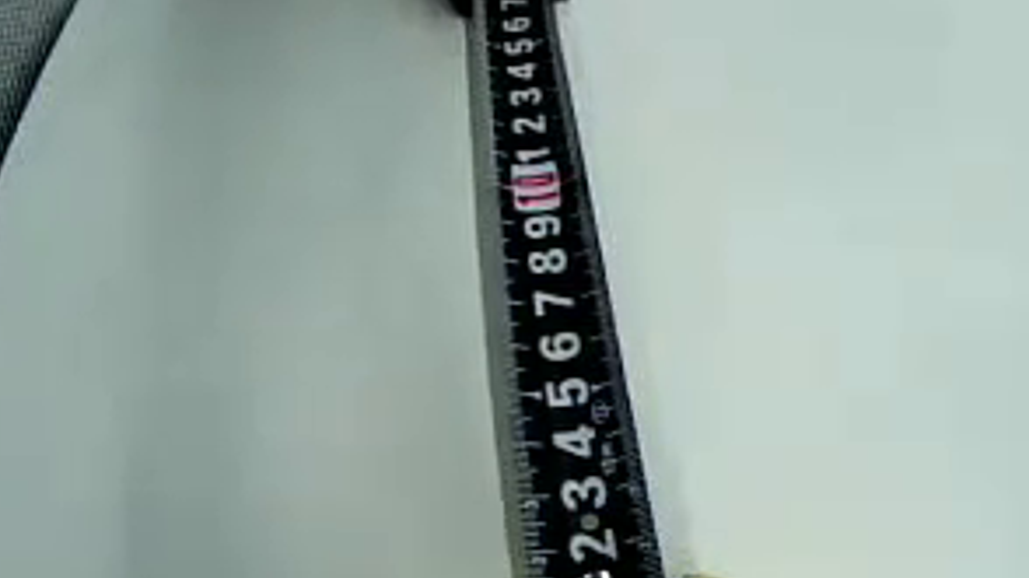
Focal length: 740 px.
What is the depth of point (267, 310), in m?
0.17
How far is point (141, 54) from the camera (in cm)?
23.3
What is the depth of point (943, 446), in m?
0.14
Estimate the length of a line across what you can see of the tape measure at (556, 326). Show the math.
True size: about 2.3 cm
Edges: (495, 338), (609, 316)
Size in the image = sqrt((609 - 495)^2 + (338 - 316)^2) = 116 px
